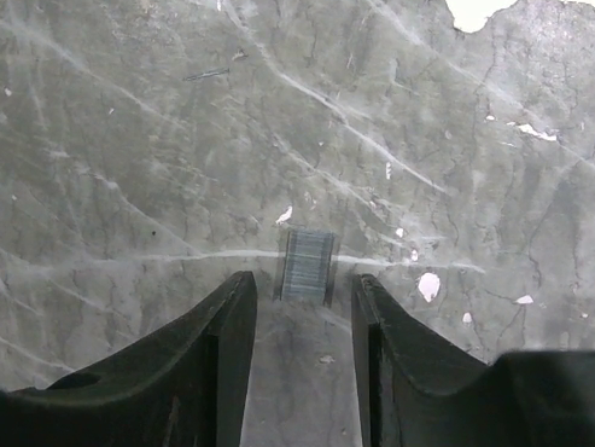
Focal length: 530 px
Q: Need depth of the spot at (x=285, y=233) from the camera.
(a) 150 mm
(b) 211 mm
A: a
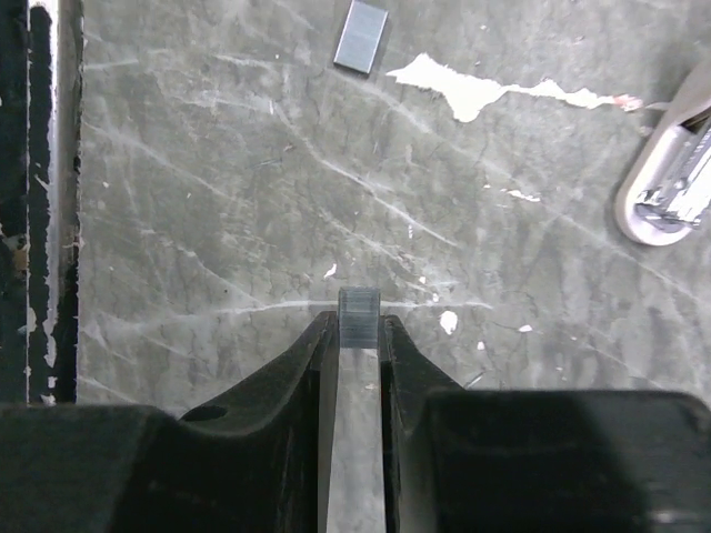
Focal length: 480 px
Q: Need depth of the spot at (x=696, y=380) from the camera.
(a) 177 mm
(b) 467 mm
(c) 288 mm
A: a
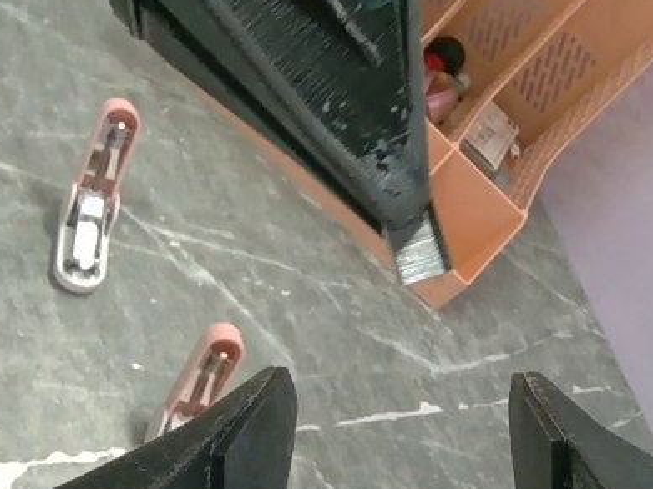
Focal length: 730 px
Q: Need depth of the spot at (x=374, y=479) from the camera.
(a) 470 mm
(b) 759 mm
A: a
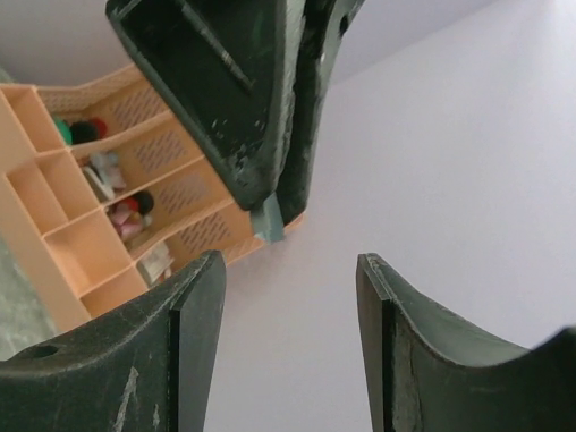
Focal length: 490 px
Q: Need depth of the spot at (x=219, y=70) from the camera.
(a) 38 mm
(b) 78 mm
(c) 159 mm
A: c
